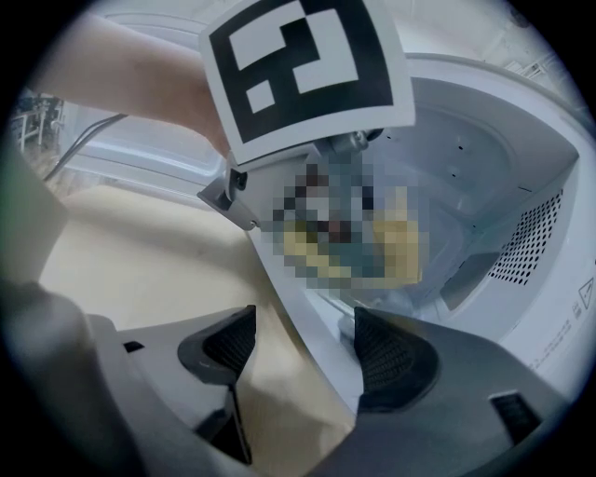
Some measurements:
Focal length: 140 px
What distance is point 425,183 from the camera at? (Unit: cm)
20.0 cm
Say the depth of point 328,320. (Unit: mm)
92 mm
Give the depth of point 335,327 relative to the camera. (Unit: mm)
90 mm
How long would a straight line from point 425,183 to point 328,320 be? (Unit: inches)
11.3 in
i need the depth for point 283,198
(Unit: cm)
7.2 cm
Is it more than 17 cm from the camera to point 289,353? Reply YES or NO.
NO
